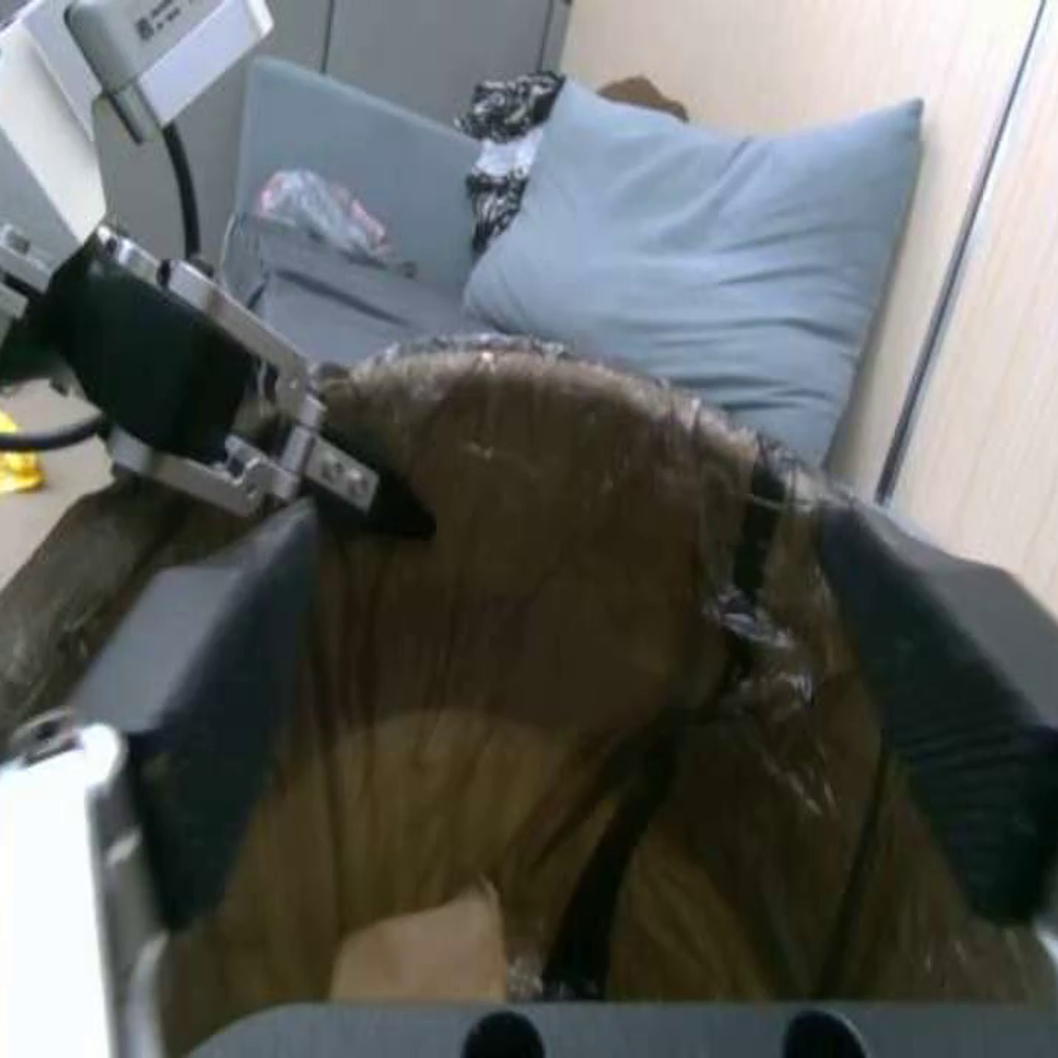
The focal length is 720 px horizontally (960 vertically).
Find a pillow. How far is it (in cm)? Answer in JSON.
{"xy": [710, 262], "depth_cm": 102.0}
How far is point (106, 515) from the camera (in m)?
0.199
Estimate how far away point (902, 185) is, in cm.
97.3
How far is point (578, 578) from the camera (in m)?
0.244
